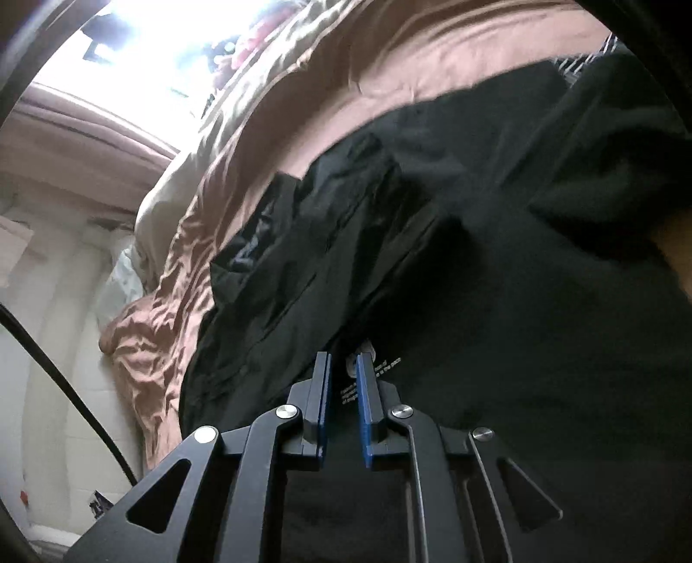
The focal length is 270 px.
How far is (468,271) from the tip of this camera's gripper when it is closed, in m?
0.08

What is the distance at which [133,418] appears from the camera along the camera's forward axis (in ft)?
1.91

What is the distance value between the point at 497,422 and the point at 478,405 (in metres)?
0.01

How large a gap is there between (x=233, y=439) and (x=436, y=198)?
17.1 centimetres

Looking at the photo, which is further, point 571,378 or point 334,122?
point 334,122

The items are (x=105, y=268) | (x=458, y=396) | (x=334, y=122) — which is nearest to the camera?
(x=458, y=396)

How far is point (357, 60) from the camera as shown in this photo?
0.33 m

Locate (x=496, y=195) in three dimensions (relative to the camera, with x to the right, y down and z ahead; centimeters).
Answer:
(9.1, -5.7, 13.8)

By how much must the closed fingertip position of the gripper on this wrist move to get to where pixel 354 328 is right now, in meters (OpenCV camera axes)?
(0.006, -0.016, 0.029)

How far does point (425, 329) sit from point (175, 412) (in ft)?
1.60

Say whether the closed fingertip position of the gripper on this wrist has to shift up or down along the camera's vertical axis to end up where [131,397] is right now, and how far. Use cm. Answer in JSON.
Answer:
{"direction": "down", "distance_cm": 27.3}

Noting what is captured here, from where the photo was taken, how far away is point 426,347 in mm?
137

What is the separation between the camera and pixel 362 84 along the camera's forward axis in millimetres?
339

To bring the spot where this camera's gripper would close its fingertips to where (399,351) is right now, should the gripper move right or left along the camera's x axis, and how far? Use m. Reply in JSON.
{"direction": "right", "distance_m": 0.030}

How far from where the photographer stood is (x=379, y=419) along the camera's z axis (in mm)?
72

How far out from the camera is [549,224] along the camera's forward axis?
10.9 cm

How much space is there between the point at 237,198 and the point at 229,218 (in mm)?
48

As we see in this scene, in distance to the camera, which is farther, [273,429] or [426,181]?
[426,181]

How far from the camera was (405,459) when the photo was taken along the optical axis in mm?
65

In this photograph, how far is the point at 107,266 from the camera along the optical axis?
1.03 meters

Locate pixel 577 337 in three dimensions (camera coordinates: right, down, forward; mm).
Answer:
(101, 19, 86)

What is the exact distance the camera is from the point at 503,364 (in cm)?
10.6

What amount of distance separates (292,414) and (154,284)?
3.297 feet

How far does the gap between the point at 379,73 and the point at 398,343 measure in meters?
0.40

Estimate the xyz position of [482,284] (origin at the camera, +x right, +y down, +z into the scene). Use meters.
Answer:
(0.071, -0.004, 0.127)

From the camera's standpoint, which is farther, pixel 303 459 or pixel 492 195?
pixel 492 195

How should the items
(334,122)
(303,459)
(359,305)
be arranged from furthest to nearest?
(334,122) → (359,305) → (303,459)
